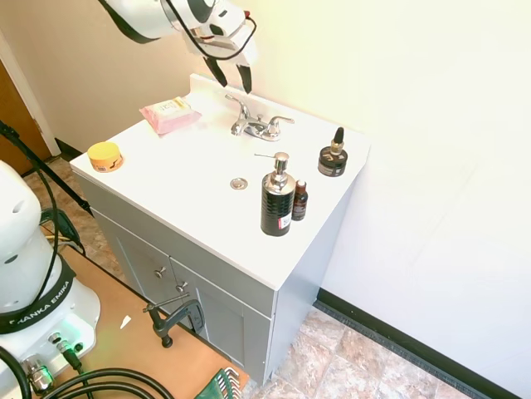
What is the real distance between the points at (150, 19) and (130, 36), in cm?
5.7
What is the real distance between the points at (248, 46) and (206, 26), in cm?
9.3
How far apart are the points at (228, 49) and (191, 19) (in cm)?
15.2
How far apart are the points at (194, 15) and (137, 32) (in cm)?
11.4
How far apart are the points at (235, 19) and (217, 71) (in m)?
0.191
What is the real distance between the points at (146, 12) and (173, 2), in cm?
5.5
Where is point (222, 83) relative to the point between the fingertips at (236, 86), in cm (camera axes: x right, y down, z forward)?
-3.8, -1.2, 1.0
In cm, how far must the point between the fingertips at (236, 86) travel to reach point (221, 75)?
4.9
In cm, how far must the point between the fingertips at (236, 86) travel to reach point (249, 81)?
6.0
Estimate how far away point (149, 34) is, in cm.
59.7
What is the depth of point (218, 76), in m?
0.840
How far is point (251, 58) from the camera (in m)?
0.707
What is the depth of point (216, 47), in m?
0.734
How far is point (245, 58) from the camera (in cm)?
70.0
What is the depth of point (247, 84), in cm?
79.9
